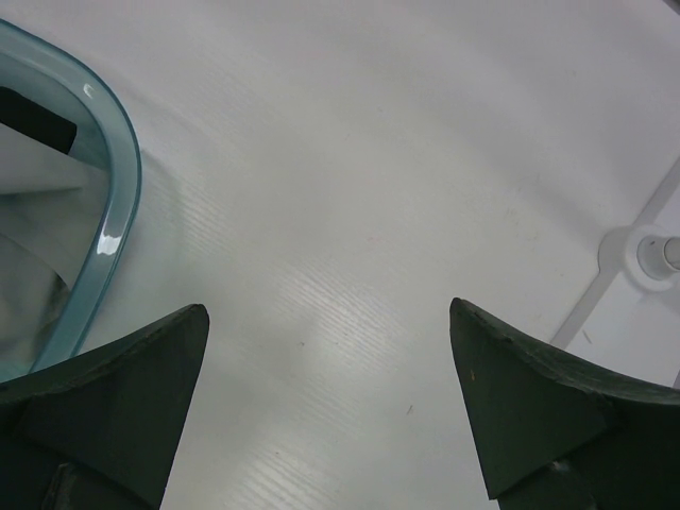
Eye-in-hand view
[INFO] range to the point at (454, 89): 33.6 cm
[INFO] the point at (214, 122) depth (from camera): 29.0 cm
[INFO] depth reading for the point at (145, 303): 26.6 cm
